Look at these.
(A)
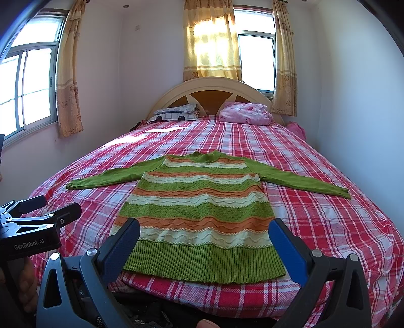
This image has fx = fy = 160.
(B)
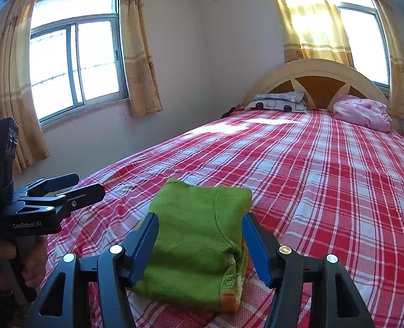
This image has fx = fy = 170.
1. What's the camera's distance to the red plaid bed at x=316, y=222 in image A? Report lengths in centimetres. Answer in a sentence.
The photo places the red plaid bed at x=316, y=222 in image A at a depth of 29.8 centimetres.
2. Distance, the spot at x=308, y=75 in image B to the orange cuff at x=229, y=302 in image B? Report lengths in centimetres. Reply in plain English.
Straight-line distance, the spot at x=308, y=75 in image B to the orange cuff at x=229, y=302 in image B: 190.8 centimetres.
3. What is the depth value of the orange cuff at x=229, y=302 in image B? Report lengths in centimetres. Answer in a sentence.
The orange cuff at x=229, y=302 in image B is at a depth of 14.6 centimetres.
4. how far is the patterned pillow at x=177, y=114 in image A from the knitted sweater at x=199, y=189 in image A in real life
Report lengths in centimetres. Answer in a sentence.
In the real scene, the knitted sweater at x=199, y=189 in image A and the patterned pillow at x=177, y=114 in image A are separated by 149.8 centimetres, point to point.
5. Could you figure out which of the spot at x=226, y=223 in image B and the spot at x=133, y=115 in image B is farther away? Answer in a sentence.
Ranking the spot at x=226, y=223 in image B and the spot at x=133, y=115 in image B by depth, the farther comes out as the spot at x=133, y=115 in image B.
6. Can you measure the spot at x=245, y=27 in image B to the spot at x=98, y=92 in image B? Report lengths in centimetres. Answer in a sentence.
The direct distance between the spot at x=245, y=27 in image B and the spot at x=98, y=92 in image B works out to 180.9 centimetres.
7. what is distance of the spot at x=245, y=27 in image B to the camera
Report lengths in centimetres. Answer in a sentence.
From where the picture was taken, the spot at x=245, y=27 in image B is about 153.3 centimetres away.
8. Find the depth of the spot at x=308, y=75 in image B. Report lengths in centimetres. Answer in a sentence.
Measured from the camera, the spot at x=308, y=75 in image B is 132.6 centimetres away.
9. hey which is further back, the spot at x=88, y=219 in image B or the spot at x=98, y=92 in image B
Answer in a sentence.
Between the spot at x=88, y=219 in image B and the spot at x=98, y=92 in image B, the greater distance from the camera belongs to the spot at x=98, y=92 in image B.
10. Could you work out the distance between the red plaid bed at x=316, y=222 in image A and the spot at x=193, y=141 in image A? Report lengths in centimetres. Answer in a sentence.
The real-world distance between the red plaid bed at x=316, y=222 in image A and the spot at x=193, y=141 in image A is approximately 79.4 centimetres.
